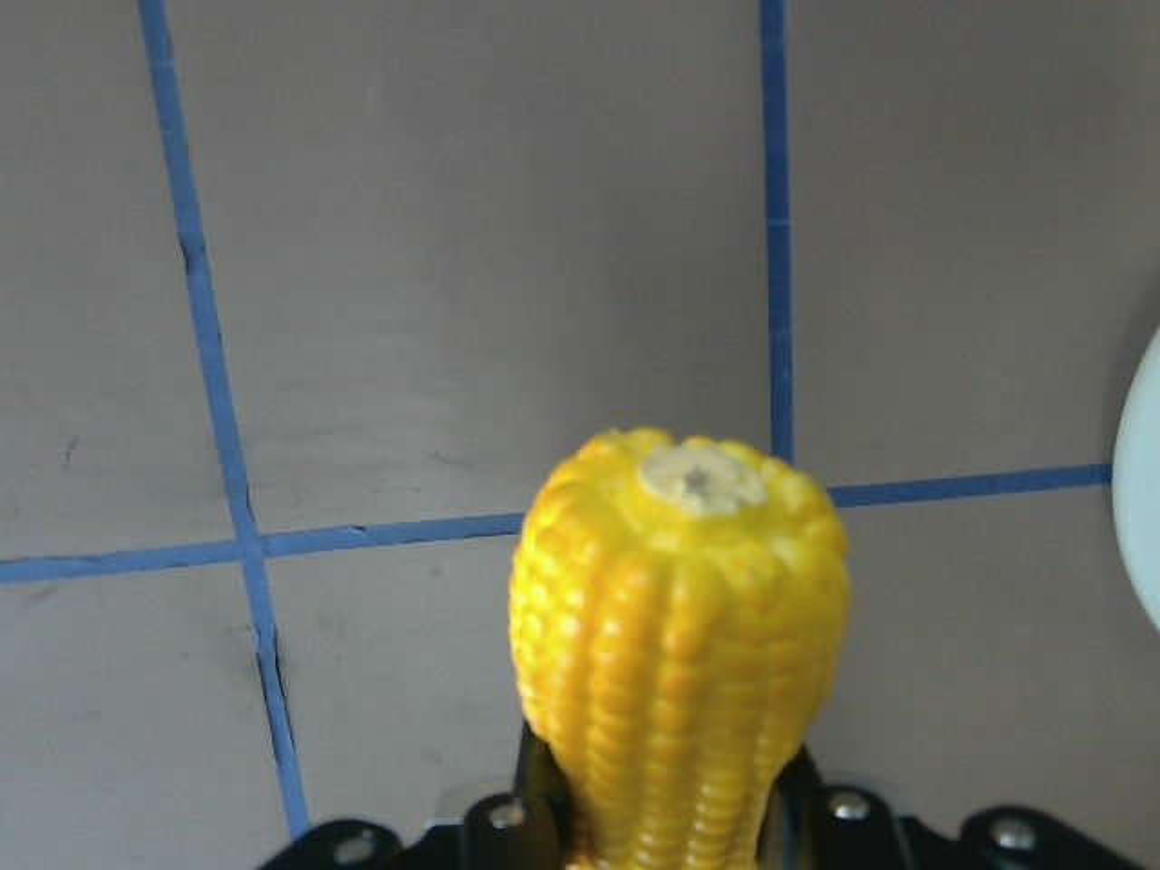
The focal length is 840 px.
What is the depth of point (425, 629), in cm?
38.2
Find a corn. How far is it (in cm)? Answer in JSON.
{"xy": [682, 593], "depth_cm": 10.6}
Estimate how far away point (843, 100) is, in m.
0.327
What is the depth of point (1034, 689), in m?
0.394
